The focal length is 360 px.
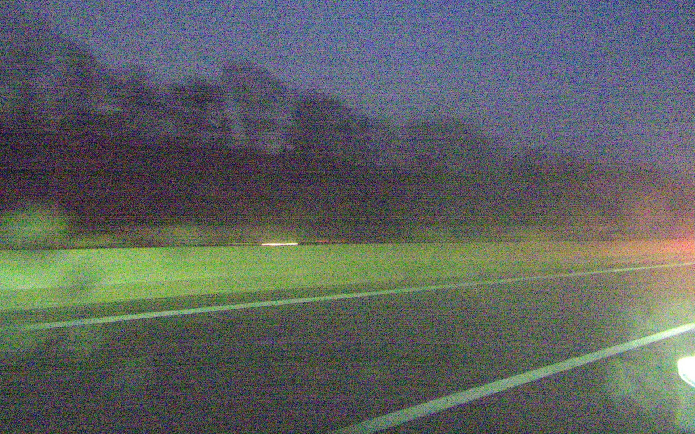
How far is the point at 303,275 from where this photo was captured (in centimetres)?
793

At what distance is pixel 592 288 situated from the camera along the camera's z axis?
816 centimetres

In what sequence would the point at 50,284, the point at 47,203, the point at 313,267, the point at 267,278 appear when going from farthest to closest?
the point at 47,203
the point at 313,267
the point at 267,278
the point at 50,284

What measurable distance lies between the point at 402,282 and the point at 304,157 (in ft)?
136

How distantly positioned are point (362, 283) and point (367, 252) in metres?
0.89

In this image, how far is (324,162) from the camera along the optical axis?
4600 cm

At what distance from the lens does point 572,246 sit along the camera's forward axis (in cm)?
1365

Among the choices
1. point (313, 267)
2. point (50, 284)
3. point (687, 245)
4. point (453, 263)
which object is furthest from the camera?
point (687, 245)

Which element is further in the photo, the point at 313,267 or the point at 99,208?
the point at 99,208

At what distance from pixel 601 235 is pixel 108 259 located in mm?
17410

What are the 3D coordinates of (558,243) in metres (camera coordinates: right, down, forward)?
(7.67, 0.85, 13.10)

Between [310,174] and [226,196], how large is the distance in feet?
29.6

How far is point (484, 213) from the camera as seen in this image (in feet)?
165

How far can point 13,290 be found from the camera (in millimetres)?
5589

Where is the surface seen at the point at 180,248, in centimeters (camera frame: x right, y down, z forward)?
(-328, 54, 688)

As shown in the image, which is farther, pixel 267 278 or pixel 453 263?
pixel 453 263

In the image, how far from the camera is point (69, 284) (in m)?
5.98

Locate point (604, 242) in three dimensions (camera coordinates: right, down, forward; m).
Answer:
(10.54, 0.92, 14.76)

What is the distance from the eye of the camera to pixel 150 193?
1227 inches

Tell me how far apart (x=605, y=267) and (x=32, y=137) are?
3919 cm

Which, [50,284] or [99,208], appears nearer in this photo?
[50,284]

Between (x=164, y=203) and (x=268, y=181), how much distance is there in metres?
9.35

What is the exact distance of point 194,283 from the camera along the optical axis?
6820 mm
